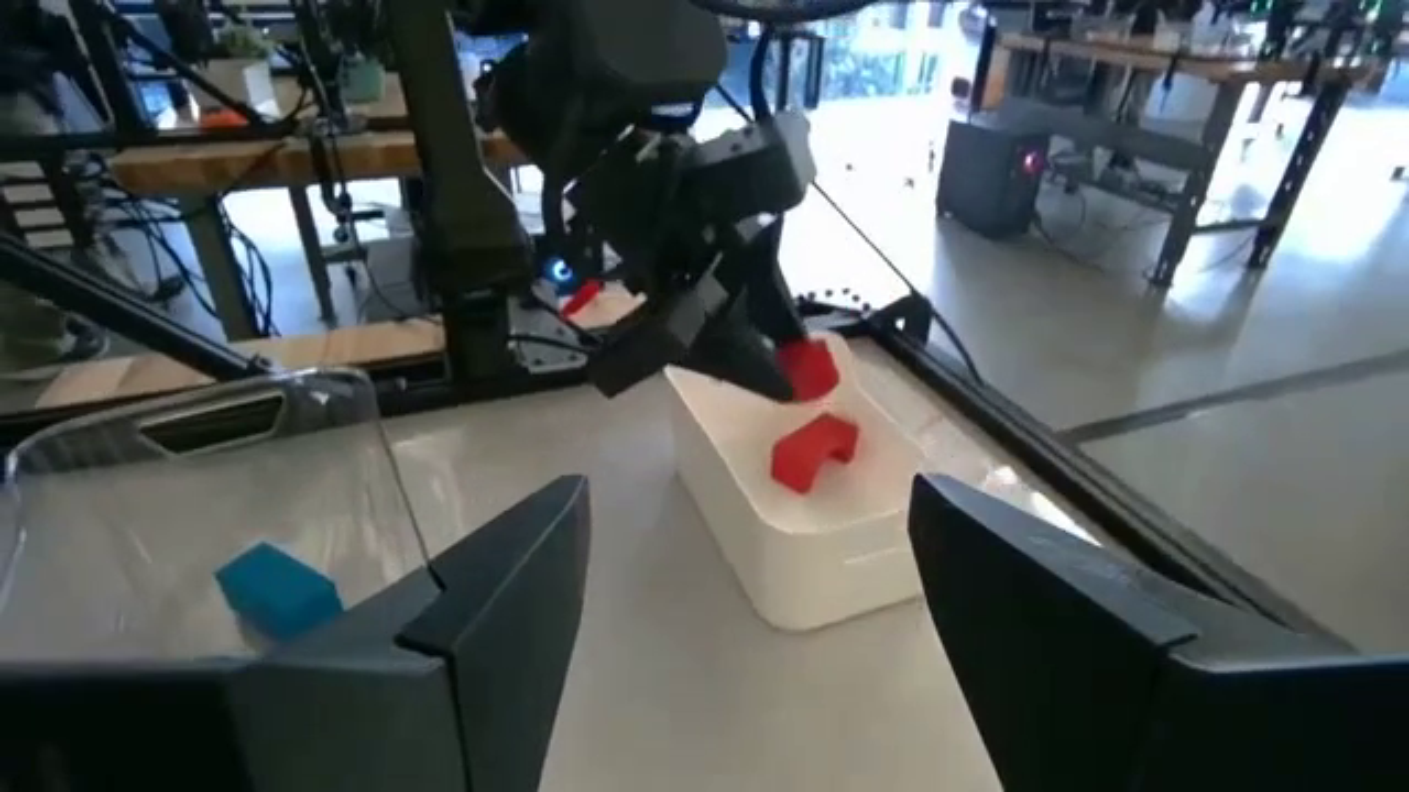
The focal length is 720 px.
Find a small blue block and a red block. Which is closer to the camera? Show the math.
Small blue block: at (280, 595), depth ≈ 37.0 cm
Red block: at (824, 441), depth ≈ 50.2 cm
Depths: 37.0 < 50.2
Closer to the camera: small blue block
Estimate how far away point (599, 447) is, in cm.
54.3
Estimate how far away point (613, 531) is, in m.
0.46
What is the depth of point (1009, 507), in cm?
9.1
